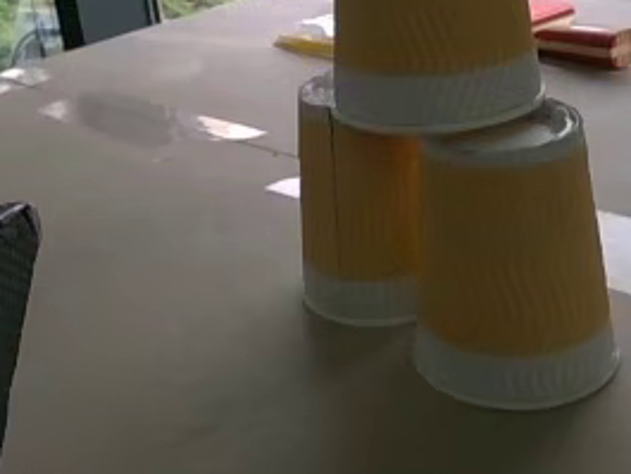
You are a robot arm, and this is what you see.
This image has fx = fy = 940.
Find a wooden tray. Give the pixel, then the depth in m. Can't see any wooden tray.
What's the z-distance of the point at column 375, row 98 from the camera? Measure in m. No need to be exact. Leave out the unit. 0.30
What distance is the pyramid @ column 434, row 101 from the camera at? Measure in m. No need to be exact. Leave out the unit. 0.29
